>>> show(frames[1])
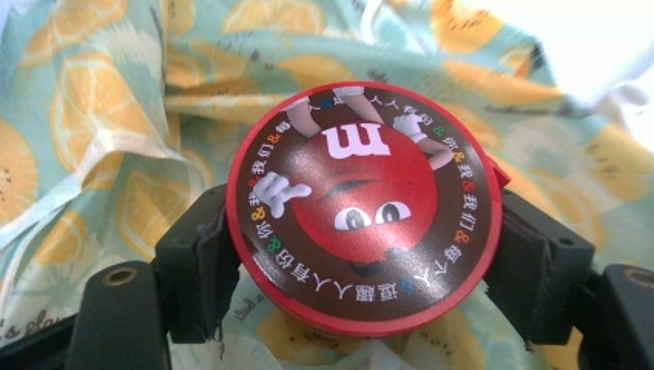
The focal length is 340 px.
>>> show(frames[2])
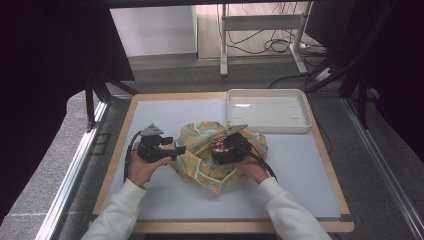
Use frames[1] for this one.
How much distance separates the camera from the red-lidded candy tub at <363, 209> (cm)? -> 7.2 cm
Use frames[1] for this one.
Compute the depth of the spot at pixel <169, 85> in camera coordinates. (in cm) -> 15.1 cm
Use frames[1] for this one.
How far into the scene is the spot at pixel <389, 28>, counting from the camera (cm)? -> 16.8 cm
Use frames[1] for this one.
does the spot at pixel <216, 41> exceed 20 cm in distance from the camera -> no
